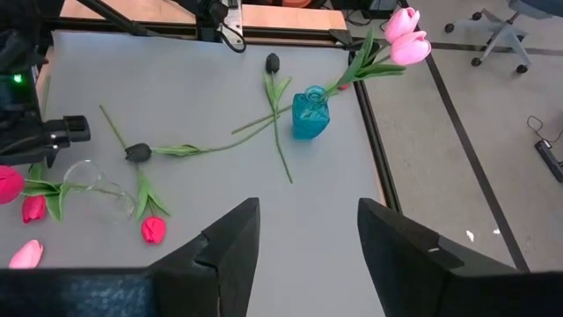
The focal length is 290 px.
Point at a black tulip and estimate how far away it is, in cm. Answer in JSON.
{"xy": [139, 152], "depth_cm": 53.0}
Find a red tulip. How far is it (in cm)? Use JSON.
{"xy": [153, 227], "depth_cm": 48.3}
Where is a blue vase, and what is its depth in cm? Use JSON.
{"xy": [311, 118], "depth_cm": 54.5}
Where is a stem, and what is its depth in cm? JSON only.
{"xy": [120, 137], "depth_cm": 56.5}
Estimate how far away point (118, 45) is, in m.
0.662
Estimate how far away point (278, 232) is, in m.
0.531
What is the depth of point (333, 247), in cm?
53.2
